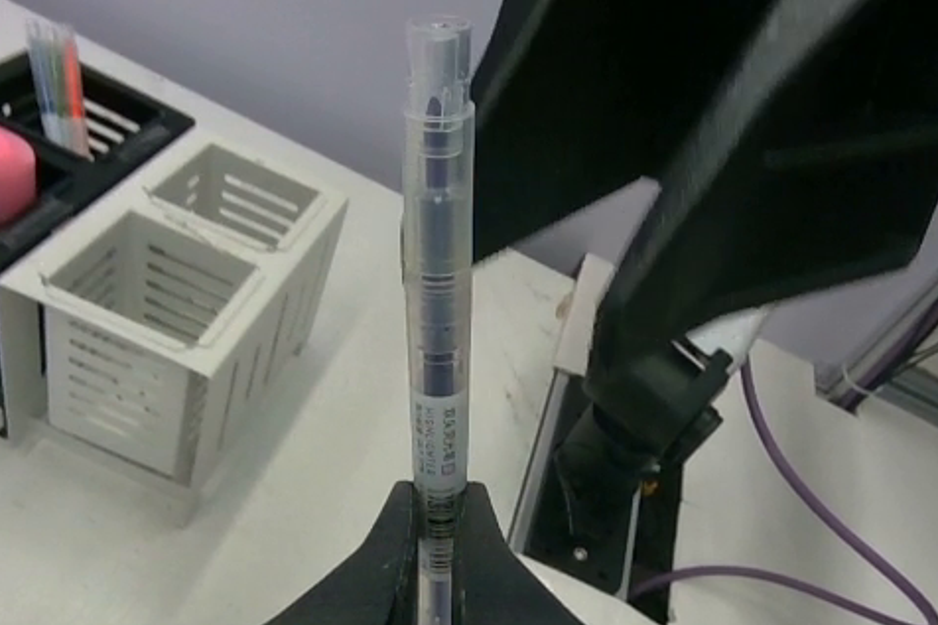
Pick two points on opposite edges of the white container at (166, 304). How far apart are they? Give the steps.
Actual size ~ 20.5 cm
Edges: (86, 450), (227, 144)
Size in pixels = sqrt((227 - 86)**2 + (450 - 144)**2) = 337 px
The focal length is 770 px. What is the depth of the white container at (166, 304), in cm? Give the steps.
Depth = focal length * actual size / size in pixels = 770 * 20.5 / 337 = 46.8 cm
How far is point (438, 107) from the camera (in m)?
0.100
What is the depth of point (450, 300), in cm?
11.5
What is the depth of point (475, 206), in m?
0.132
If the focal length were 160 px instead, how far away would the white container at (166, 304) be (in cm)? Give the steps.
Depth = focal length * actual size / size in pixels = 160 * 20.5 / 337 = 9.7 cm
